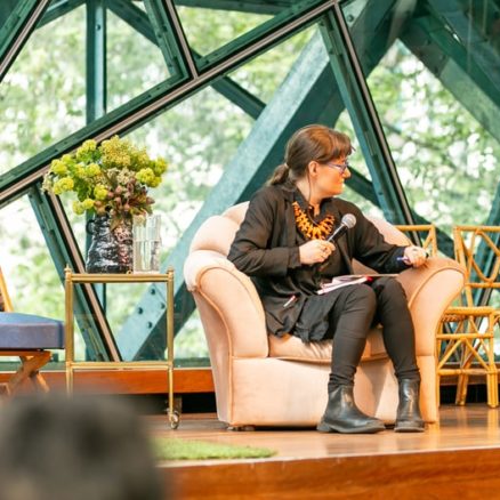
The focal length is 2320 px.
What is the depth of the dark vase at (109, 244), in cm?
850.5
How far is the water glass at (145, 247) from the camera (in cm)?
863.0
